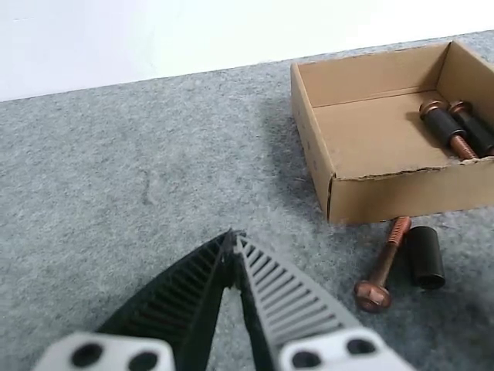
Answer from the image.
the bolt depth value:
208 mm
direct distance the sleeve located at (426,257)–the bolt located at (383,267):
25 mm
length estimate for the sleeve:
38 mm
